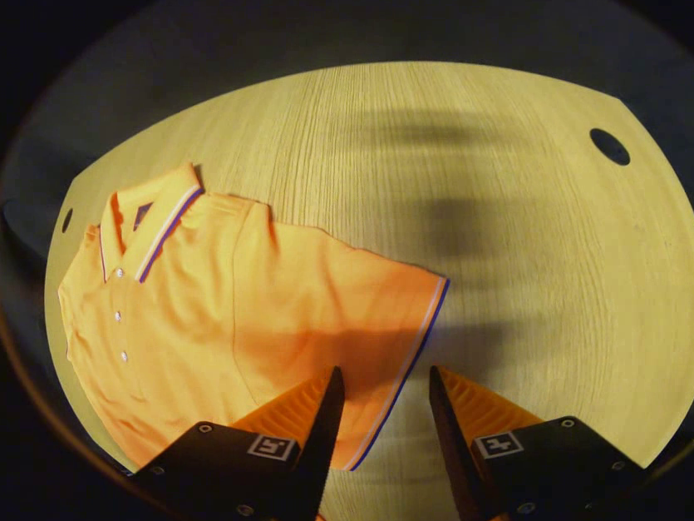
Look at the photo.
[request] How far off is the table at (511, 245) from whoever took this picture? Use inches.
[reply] 5.3 inches
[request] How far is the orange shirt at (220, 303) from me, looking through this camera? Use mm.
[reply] 149 millimeters
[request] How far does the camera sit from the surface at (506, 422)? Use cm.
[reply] 6.9 centimeters
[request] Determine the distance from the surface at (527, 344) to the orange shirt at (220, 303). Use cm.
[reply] 18.2 centimeters
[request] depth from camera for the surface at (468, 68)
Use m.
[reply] 0.178 meters
